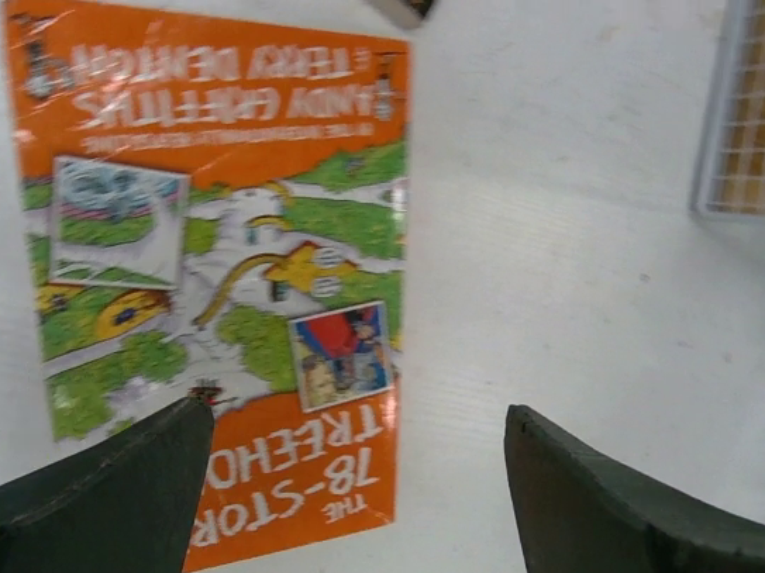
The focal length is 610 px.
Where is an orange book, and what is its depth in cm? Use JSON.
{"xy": [210, 130], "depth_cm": 19.7}
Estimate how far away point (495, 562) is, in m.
0.337
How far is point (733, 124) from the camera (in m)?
0.308
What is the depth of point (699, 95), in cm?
30.7
